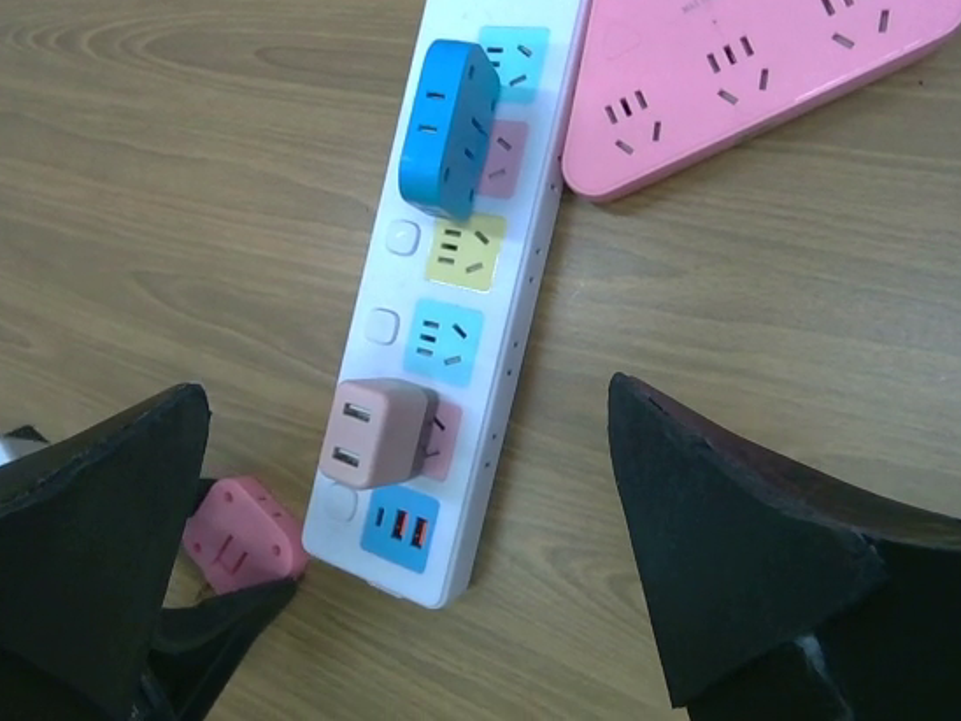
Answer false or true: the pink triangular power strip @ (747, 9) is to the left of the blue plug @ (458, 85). false
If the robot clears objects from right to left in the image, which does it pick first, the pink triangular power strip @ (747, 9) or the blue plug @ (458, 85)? the pink triangular power strip
